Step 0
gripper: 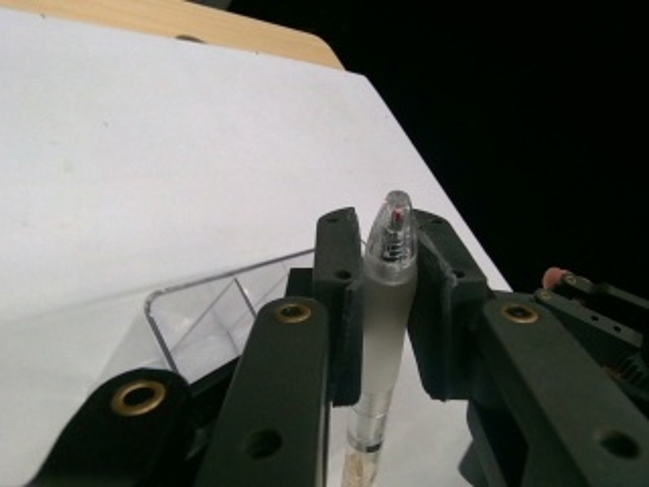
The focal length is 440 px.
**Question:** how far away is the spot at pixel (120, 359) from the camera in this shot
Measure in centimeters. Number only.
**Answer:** 24.2

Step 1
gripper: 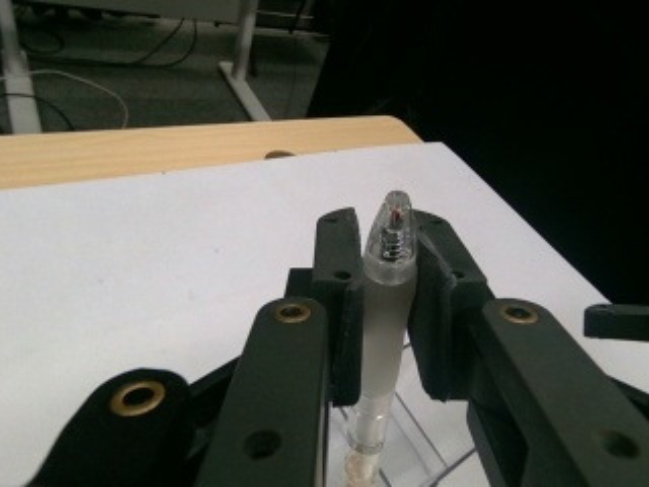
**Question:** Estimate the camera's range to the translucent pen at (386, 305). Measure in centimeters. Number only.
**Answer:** 9.5

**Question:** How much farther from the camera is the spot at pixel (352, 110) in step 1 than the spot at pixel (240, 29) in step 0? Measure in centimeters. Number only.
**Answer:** 87.9

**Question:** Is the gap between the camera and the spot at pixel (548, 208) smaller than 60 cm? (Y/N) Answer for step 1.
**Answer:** N

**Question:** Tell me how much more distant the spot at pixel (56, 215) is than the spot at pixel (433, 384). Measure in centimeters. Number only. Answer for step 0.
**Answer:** 17.8

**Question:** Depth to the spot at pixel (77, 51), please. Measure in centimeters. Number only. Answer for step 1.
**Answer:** 165.8

